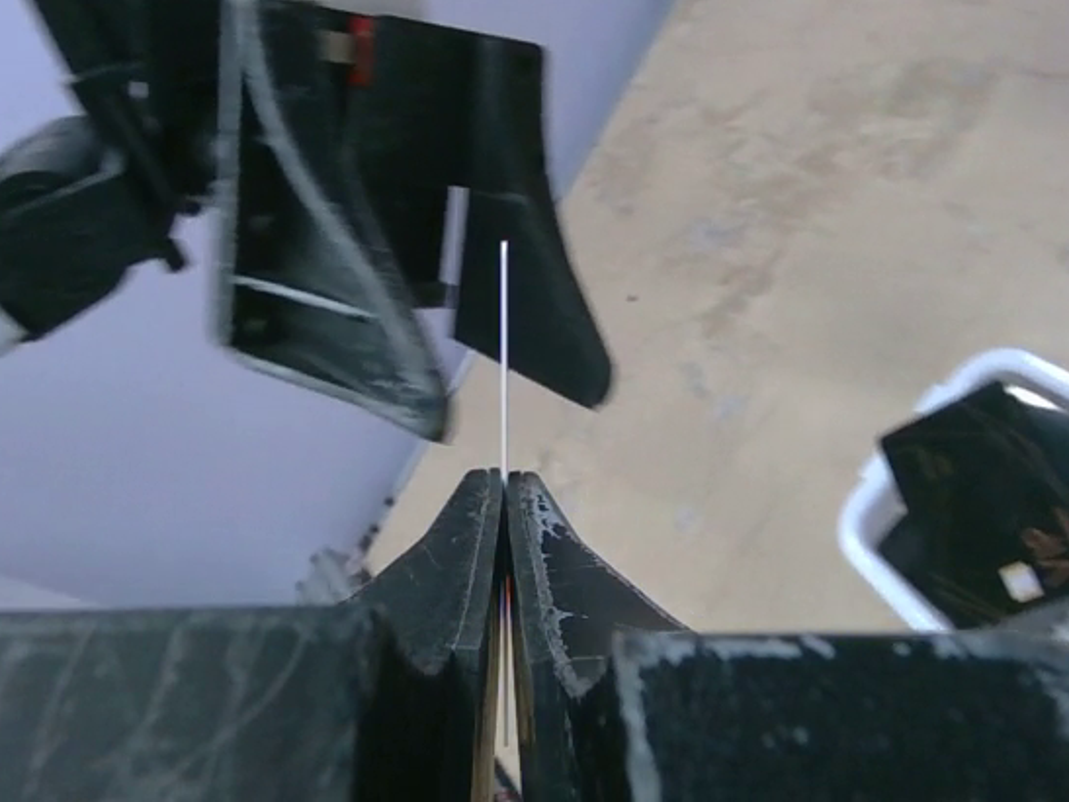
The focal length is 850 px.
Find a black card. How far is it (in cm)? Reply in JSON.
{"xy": [1011, 558], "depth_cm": 29.7}
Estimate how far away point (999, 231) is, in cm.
40.5
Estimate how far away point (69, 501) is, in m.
0.720
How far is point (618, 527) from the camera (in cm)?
52.2
